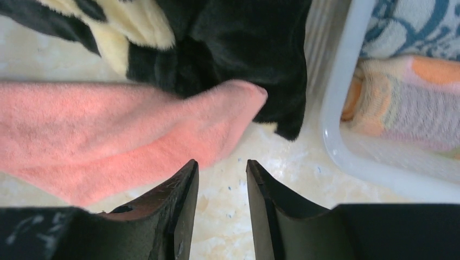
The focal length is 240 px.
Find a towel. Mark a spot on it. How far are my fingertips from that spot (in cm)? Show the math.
Where the fingertips would meet: at (223, 164), depth ≈ 14.9 cm
Towel: at (401, 108), depth ≈ 18.4 cm
Forward = object depth − fingertip depth = 18.4 − 14.9 = 3.5 cm
Right of the fingertips ≈ 14.0 cm
Down from the fingertips ≈ -3.9 cm
Straight-line distance = √(forward² + right² + down²) = √(3.5² + 14.0² + (-3.9)²) = 14.9 cm
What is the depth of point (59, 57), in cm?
25.5
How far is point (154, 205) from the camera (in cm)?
7.6
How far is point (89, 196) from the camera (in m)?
0.268
